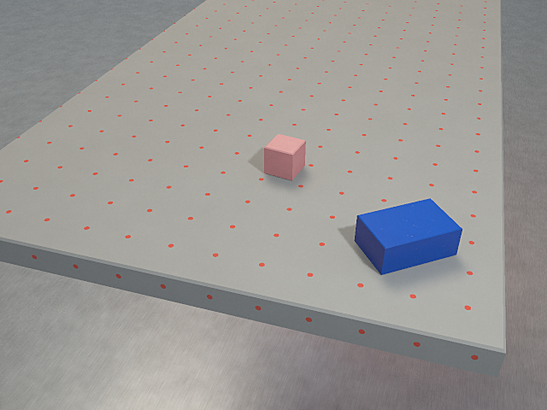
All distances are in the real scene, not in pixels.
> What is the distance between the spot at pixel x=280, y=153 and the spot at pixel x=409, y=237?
165 millimeters.
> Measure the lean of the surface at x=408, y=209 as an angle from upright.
90 degrees.
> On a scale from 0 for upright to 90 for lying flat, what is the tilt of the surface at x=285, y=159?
0 degrees.
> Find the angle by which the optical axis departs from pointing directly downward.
55 degrees.
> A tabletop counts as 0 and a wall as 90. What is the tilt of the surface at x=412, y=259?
90 degrees.
